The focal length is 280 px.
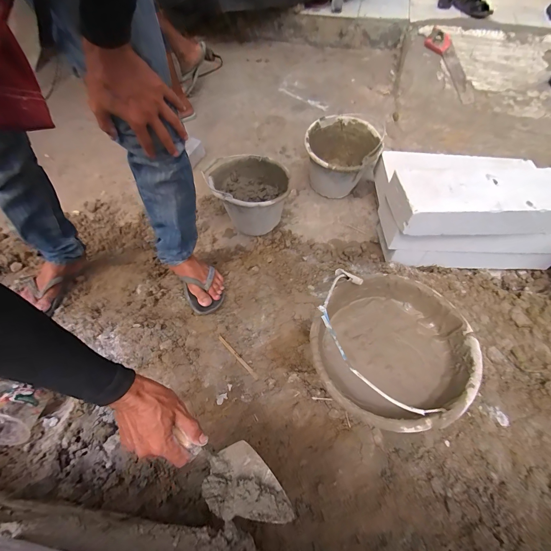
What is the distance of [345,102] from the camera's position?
4.554 ft

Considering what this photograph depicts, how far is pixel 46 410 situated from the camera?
57.8cm

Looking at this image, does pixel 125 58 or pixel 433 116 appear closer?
pixel 125 58

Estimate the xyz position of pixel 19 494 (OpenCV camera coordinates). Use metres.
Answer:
(-0.405, 0.346, 0.446)

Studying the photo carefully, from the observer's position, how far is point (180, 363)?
65.1 centimetres

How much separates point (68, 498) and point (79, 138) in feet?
4.600

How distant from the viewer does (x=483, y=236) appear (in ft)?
2.735

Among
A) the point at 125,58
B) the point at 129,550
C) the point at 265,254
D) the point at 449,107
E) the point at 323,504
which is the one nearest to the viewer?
the point at 129,550

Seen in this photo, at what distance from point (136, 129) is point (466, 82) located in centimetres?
151.0

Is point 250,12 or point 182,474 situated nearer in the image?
point 182,474

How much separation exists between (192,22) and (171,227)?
1.498 meters

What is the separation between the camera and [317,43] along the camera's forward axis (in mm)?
1514

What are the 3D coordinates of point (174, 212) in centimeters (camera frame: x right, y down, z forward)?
(-23.6, -14.7, 65.9)

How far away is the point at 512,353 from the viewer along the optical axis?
2.323 feet

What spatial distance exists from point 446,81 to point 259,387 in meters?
1.561

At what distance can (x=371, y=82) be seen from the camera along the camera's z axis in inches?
56.45

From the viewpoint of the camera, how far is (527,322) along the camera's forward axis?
2.517 feet

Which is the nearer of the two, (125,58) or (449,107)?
(125,58)

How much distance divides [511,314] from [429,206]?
374 mm

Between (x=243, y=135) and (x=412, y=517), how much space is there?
140.7cm

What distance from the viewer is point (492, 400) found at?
0.634 metres

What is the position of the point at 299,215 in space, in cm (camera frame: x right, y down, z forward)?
(9.5, -23.4, 110.1)

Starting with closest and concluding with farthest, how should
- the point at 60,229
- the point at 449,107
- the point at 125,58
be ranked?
the point at 125,58 < the point at 60,229 < the point at 449,107
